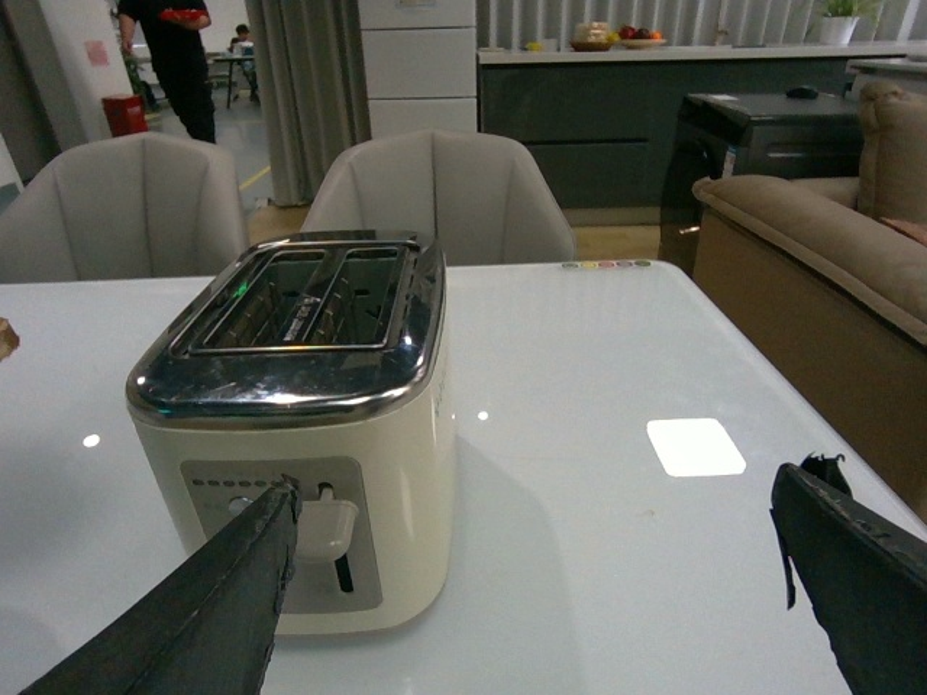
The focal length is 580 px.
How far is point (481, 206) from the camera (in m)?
1.045
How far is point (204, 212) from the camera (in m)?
1.003
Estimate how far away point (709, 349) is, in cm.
66.1
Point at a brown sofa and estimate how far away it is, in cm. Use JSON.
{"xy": [826, 246], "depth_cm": 123.7}
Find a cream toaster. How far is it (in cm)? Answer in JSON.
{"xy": [304, 436], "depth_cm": 25.4}
